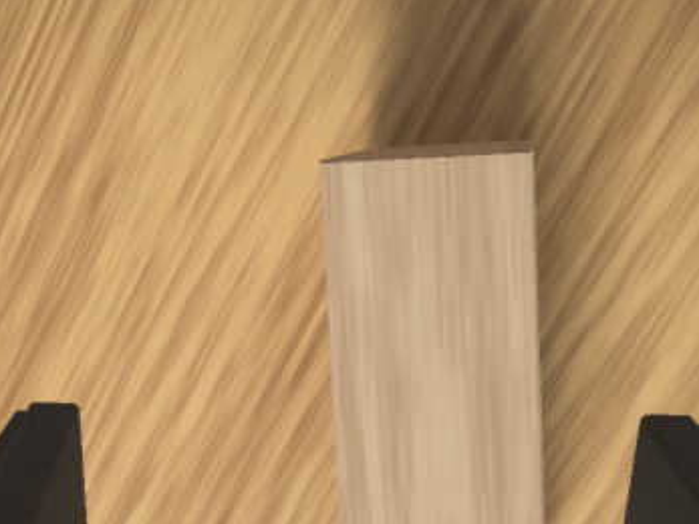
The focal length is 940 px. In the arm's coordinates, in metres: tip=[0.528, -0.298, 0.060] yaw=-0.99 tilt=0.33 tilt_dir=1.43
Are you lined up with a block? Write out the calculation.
Block: at (436, 365)
Where the gripper would land: (388, 412)
Gap right in the image ≈ 0.008 m
Gap up in the image ≈ 0.008 m
Image right, in the arm's axes = (cos(yaw), sin(yaw)) = (cos(-0.99), sin(-0.99)) = (0.549, -0.836)
Image up, in the arm's axes = (-sin(yaw), cos(yaw)) = (0.836, 0.549)
Move = gap right × image right + gap up × image up = 0.008 × (0.549, -0.836) + 0.008 × (0.836, 0.549) = (0.011, -0.002) m
Target = tip + move = (0.528, -0.298) + (0.011, -0.002) = (0.539, -0.300) m
Distance to move = √(0.011² + (-0.002)²) = 0.011 m
Lined up (within 0.02 m)? 0.011 < 0.02, so yes
